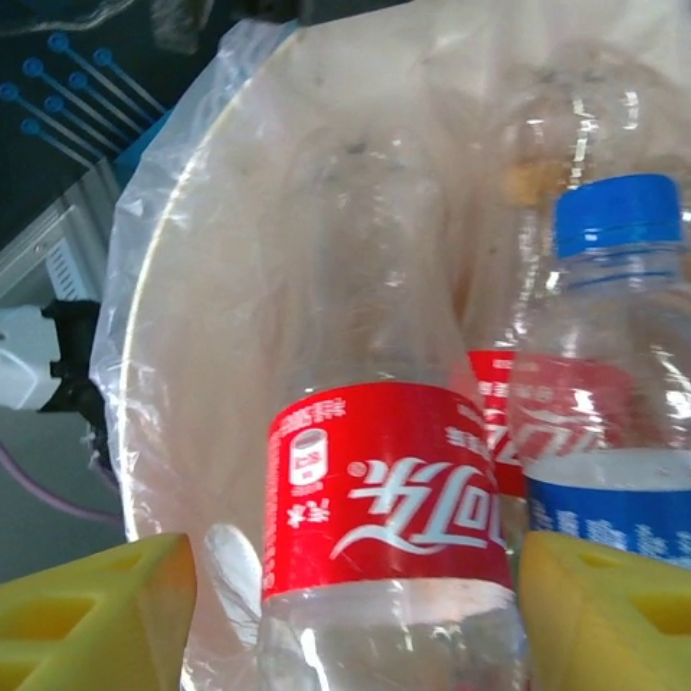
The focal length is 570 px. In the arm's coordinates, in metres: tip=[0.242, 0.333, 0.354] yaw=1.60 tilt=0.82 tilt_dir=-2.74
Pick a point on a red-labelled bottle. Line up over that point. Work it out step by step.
Red-labelled bottle: at (389, 490)
Going straight down, the gripper lands at: (407, 550)
Offset right in the picture ≈ -0.005 m
Offset up in the picture ≈ 0.013 m
Picture right, in the arm's axes = (cos(yaw), sin(yaw)) = (cos(1.60), sin(1.60)) = (-0.029, 1.000)
Picture up, in the arm's axes = (-sin(yaw), cos(yaw)) = (-1.000, -0.029)
Move = offset right × picture right + offset up × picture up = -0.005 × (-0.029, 1.000) + 0.013 × (-1.000, -0.029) = (-0.013, -0.005) m
New position = tip + move = (0.242, 0.333) + (-0.013, -0.005) = (0.229, 0.328) m
Distance to move = √((-0.013)² + (-0.005)²) = 0.014 m
Lined up before the move (within 0.02 m)? 0.014 < 0.02, so yes
